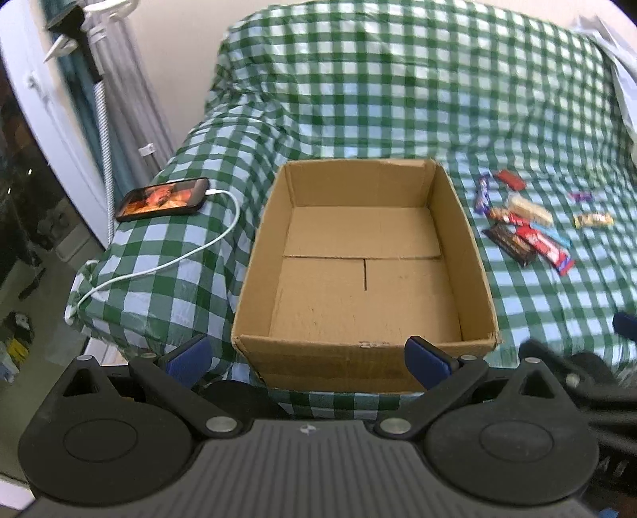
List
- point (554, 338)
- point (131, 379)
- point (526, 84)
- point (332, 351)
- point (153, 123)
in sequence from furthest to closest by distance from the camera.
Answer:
point (153, 123)
point (526, 84)
point (554, 338)
point (332, 351)
point (131, 379)

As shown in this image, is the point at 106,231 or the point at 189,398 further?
the point at 106,231

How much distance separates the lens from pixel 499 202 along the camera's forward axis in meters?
0.53

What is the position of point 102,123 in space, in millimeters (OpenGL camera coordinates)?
(-525, 362, -549)

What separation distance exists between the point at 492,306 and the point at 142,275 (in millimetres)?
394

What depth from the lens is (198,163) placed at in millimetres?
469

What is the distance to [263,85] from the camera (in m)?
0.64

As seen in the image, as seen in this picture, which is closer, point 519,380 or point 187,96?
point 519,380

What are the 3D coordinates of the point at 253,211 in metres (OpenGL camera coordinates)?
(-0.104, 0.101, -0.538)

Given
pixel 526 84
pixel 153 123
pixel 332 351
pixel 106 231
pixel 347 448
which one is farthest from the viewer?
pixel 106 231

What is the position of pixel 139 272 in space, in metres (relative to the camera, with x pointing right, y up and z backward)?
(-0.206, -0.008, -0.316)

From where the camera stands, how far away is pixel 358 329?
0.38 meters

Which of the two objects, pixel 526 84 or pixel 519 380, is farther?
pixel 526 84

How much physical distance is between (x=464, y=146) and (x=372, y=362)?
61.9 cm

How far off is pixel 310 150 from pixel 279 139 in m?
0.09

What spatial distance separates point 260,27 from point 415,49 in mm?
385

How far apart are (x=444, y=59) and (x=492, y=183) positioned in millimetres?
330

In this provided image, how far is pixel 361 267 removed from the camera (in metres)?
0.45

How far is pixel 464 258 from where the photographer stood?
0.35 m

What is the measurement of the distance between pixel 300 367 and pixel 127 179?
79.0cm

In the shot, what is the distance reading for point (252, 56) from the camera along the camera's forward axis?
59.7cm

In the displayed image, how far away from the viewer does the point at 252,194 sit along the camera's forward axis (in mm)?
533

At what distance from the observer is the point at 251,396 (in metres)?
0.36
